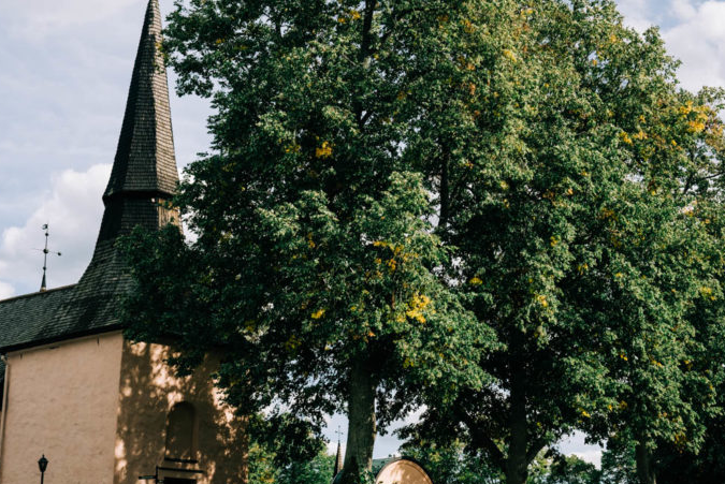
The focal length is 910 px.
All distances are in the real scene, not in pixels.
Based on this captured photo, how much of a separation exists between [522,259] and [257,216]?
274 inches

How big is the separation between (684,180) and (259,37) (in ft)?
56.3

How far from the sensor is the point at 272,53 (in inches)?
979

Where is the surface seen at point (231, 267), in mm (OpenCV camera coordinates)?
(-3465, 682, 24342)

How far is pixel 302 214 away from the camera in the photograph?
71.1 ft

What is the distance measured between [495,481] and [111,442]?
121 feet

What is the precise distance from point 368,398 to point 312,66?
345 inches

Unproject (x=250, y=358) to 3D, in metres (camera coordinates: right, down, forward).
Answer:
(-2.93, 3.08, 24.12)

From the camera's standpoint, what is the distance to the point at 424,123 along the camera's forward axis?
22.5 meters

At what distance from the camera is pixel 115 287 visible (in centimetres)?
3354

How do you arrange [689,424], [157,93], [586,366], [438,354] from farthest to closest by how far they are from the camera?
[157,93], [689,424], [586,366], [438,354]

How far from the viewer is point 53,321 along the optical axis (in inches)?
1363

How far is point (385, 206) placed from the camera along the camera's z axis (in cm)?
2049

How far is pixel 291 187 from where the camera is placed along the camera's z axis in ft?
75.5

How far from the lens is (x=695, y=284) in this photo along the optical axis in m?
27.0

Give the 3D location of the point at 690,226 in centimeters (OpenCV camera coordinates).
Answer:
(1053, -49, 2882)

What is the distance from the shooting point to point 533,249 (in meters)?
23.7

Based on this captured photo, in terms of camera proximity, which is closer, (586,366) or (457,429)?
(586,366)

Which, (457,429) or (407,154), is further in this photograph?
(457,429)

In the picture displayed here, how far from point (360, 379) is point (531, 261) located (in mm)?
5369

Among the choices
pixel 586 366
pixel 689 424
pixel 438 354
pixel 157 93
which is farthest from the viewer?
pixel 157 93

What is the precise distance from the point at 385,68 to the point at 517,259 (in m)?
6.10

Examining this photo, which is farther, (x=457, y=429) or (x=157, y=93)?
(x=157, y=93)
